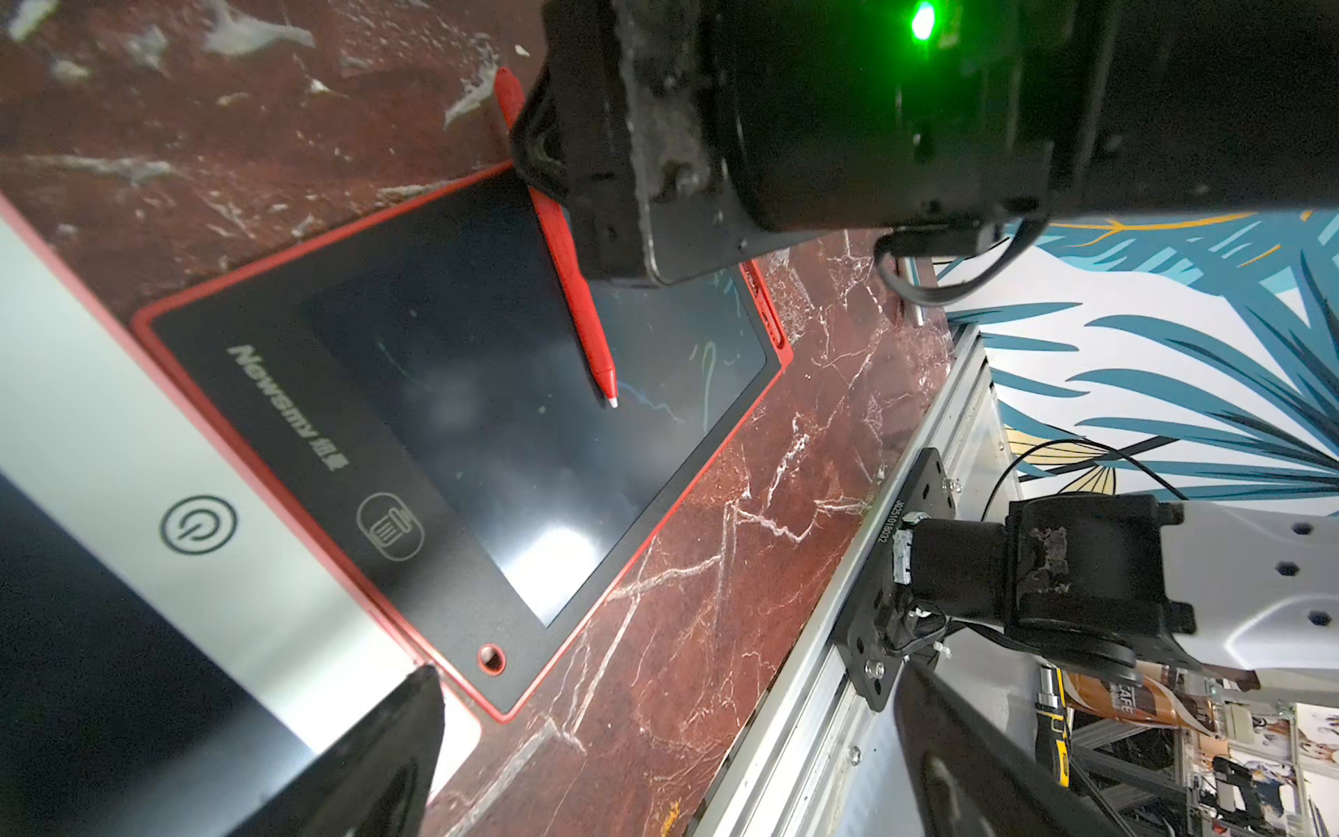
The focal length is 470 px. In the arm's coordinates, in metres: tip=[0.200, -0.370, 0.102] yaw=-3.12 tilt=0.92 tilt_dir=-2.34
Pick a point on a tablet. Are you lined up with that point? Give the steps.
Tablet: at (379, 358)
Where the gripper would land if lowered vertically: (499, 604)
Offset right in the picture ≈ -0.039 m
Offset up in the picture ≈ 0.071 m
Picture right, in the arm's axes = (cos(yaw), sin(yaw)) = (cos(-3.12), sin(-3.12)) = (-1.000, -0.022)
Picture up, in the arm's axes = (-sin(yaw), cos(yaw)) = (0.022, -1.000)
Move = offset right * picture right + offset up * picture up = -0.039 * (-1.000, -0.022) + 0.071 * (0.022, -1.000) = (0.041, -0.070) m
Target = tip + move = (0.200, -0.370) + (0.041, -0.070) = (0.241, -0.440) m
Length of the move = sqrt(0.041^2 + (-0.070)^2) = 0.081 m
Lined up (within 0.02 m)? 0.081 >= 0.02, so no
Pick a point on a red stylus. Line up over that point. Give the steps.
Red stylus: at (509, 91)
Where the gripper would land if lowered vertically: (499, 604)
Offset right in the picture ≈ -0.004 m
Offset up in the picture ≈ 0.171 m
Picture right, in the arm's axes = (cos(yaw), sin(yaw)) = (cos(-3.12), sin(-3.12)) = (-1.000, -0.022)
Picture up, in the arm's axes = (-sin(yaw), cos(yaw)) = (0.022, -1.000)
Move = offset right * picture right + offset up * picture up = -0.004 * (-1.000, -0.022) + 0.171 * (0.022, -1.000) = (0.008, -0.171) m
Target = tip + move = (0.200, -0.370) + (0.008, -0.171) = (0.208, -0.541) m
Length of the move = sqrt(0.008^2 + (-0.171)^2) = 0.171 m
Lined up already (within 0.02 m)? 0.171 >= 0.02, so no
